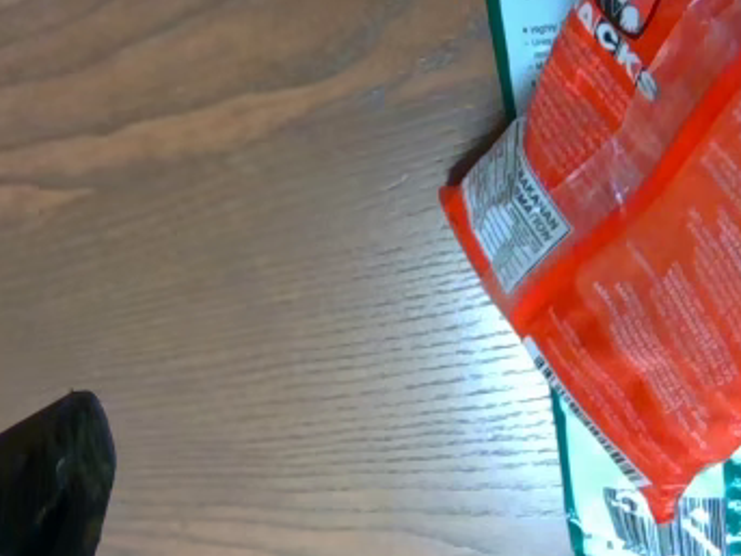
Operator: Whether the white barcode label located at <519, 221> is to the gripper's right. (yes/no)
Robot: yes
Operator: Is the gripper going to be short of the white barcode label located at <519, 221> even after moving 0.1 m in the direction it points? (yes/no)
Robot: no
